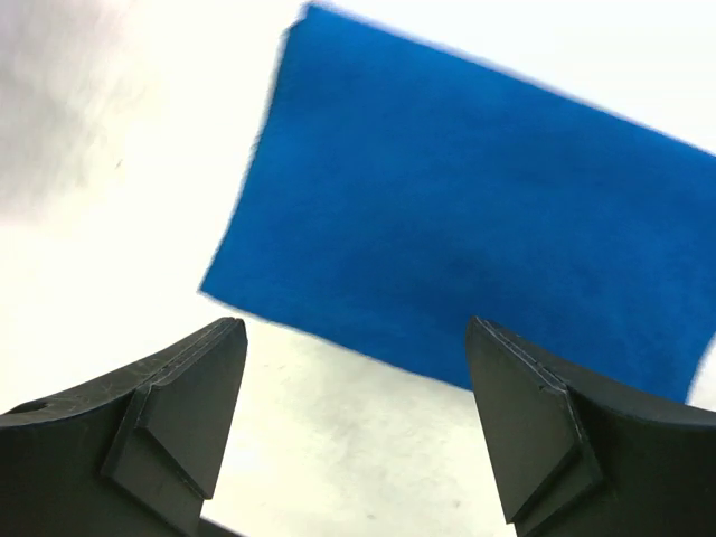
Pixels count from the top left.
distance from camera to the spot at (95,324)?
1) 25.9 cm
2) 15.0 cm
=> 1)
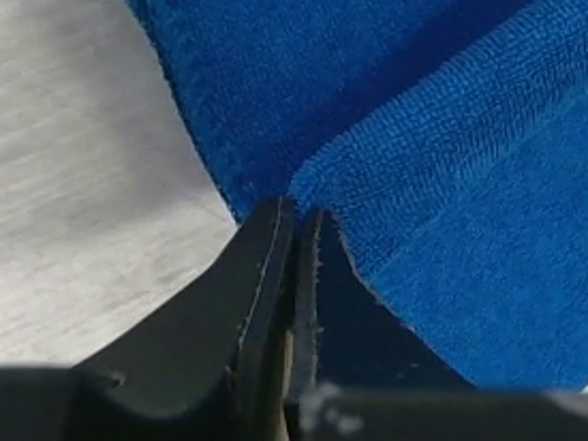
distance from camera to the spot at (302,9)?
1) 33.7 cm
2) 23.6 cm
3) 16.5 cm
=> 3)
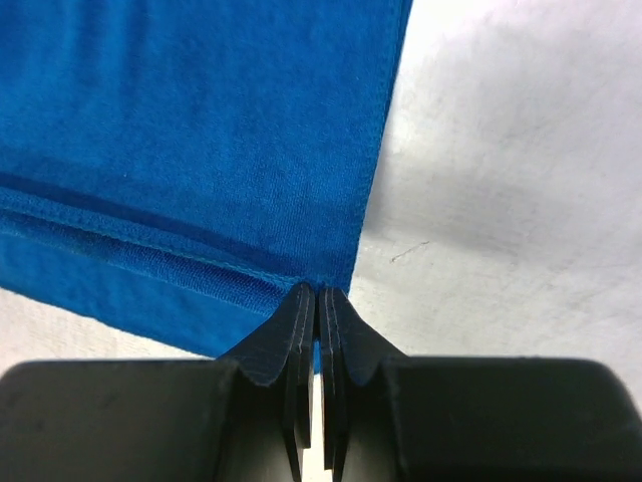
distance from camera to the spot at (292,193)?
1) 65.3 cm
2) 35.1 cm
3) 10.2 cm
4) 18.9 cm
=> 4)
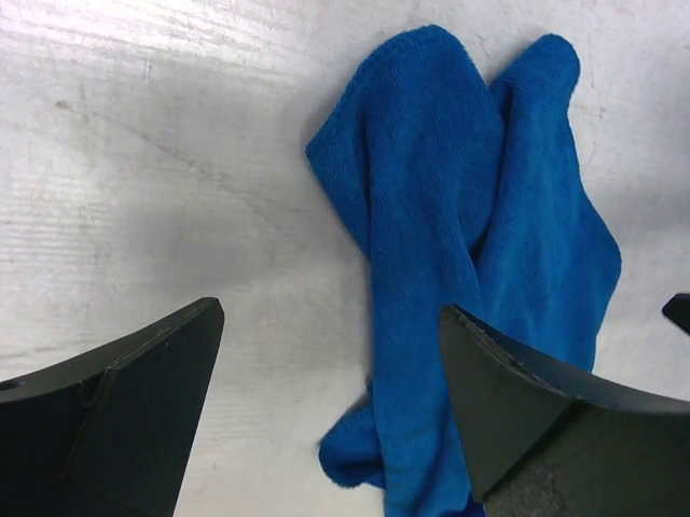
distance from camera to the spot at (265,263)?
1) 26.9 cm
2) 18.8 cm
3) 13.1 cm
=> 2)
